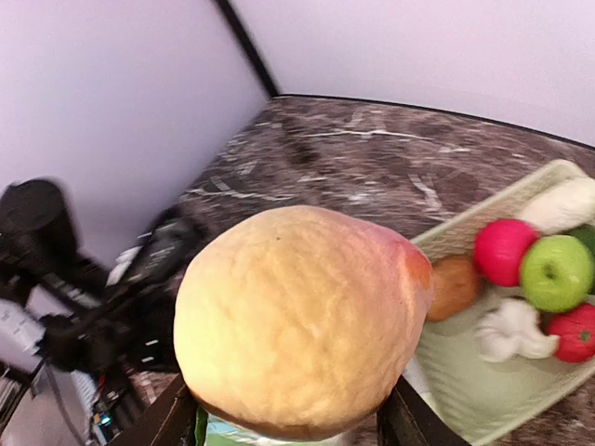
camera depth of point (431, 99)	557 mm
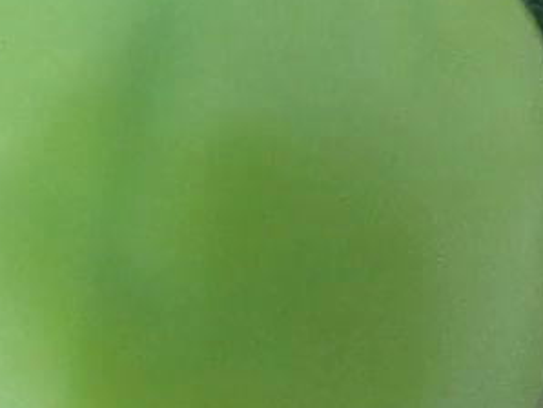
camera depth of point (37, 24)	46 mm
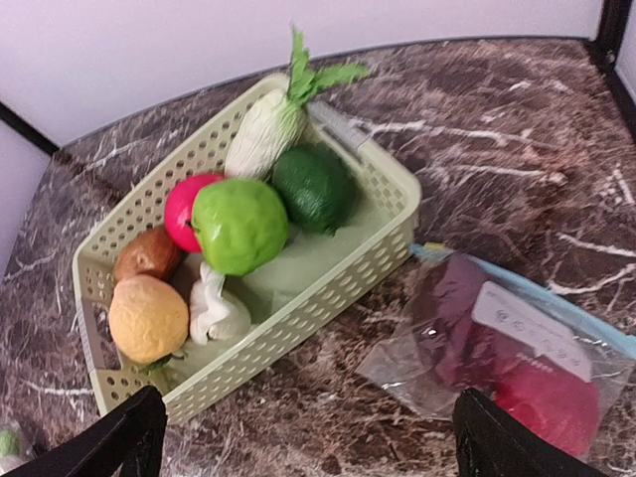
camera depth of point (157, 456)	84 mm
